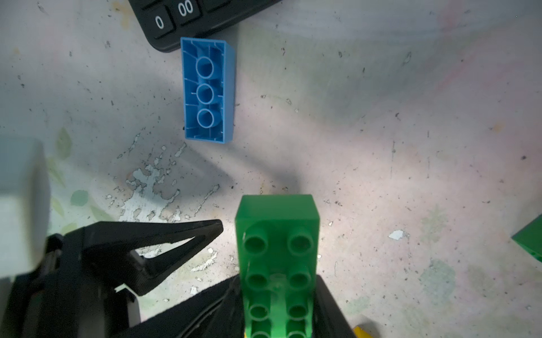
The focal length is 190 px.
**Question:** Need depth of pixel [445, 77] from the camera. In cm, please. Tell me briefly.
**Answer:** Roughly 14.2 centimetres.

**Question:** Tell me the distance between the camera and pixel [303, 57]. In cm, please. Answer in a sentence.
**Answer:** That's 14.9 centimetres.

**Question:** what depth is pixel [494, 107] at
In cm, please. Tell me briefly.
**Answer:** About 14.3 centimetres.

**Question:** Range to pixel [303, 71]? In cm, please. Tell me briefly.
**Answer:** 15.1 centimetres or so.

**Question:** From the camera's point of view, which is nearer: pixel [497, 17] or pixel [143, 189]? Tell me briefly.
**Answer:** Should be pixel [497, 17].

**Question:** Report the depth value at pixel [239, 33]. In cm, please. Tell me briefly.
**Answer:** Estimated at 14.9 centimetres.

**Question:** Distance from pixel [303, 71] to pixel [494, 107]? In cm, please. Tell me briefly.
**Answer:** 14.6 centimetres

